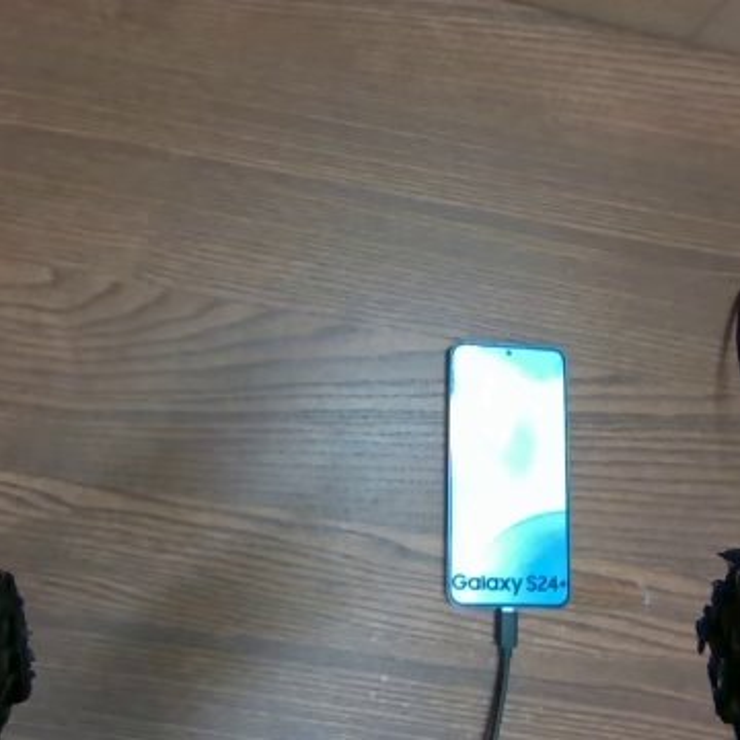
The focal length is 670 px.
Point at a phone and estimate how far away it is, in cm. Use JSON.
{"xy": [506, 414], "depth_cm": 41.0}
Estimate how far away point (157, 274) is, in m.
0.405
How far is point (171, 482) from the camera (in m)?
0.386
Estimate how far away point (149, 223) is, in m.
0.410
